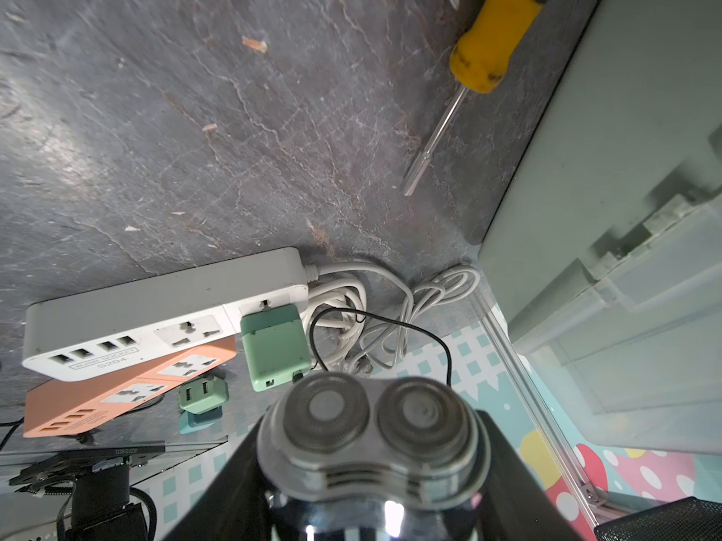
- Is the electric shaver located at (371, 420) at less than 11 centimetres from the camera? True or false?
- True.
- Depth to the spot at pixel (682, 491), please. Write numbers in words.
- Forty-five centimetres.
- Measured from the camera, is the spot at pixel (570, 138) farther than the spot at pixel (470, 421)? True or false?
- True.
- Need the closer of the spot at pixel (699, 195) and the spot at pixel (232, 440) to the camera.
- The spot at pixel (699, 195).
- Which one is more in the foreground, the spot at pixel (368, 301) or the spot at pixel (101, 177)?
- The spot at pixel (101, 177).
